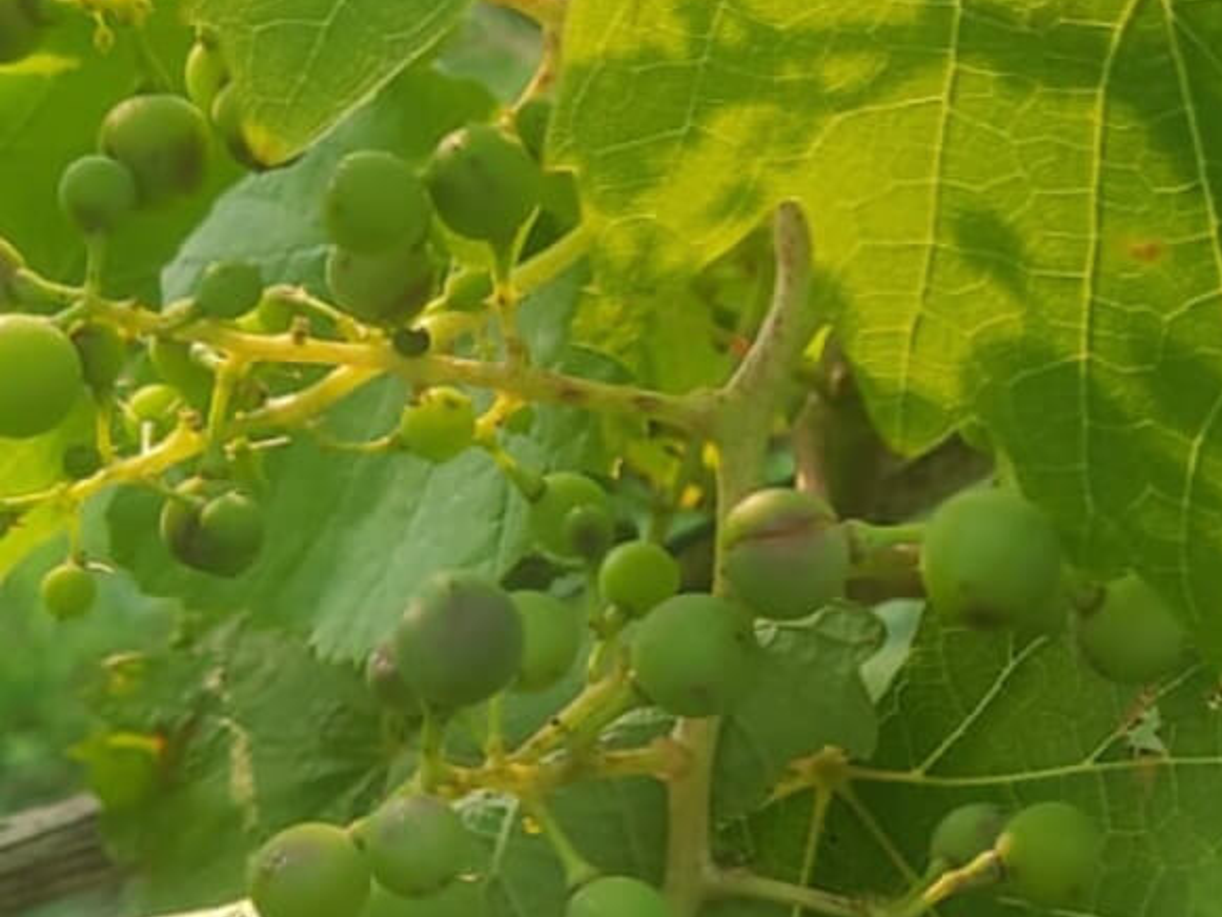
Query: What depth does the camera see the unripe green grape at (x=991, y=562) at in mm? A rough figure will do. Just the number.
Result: 288
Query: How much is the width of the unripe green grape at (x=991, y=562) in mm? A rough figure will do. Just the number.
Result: 11
